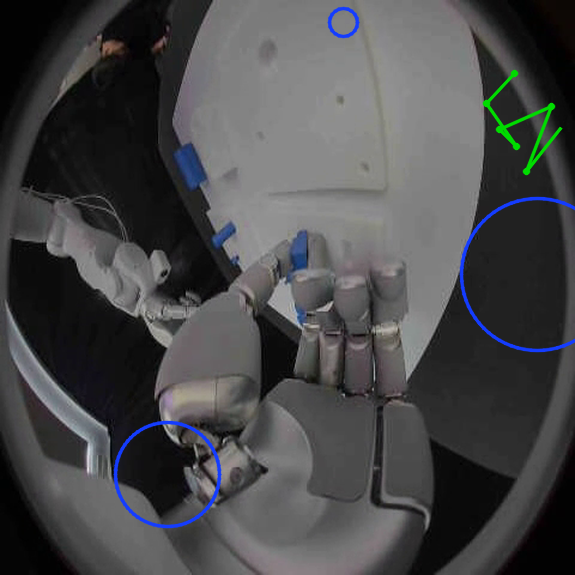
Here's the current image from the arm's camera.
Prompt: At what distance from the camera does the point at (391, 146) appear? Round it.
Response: 7 centimeters

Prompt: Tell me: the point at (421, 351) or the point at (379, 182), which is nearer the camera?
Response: The point at (379, 182)

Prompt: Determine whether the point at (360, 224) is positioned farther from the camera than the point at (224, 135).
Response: No

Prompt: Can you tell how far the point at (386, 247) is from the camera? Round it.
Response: 10 centimeters

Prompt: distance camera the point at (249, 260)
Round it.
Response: 27 centimeters

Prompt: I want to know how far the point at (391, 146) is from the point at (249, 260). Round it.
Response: 24 centimeters

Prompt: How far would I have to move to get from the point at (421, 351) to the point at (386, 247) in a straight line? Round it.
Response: 10 centimeters

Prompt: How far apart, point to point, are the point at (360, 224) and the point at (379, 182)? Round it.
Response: 3 centimeters

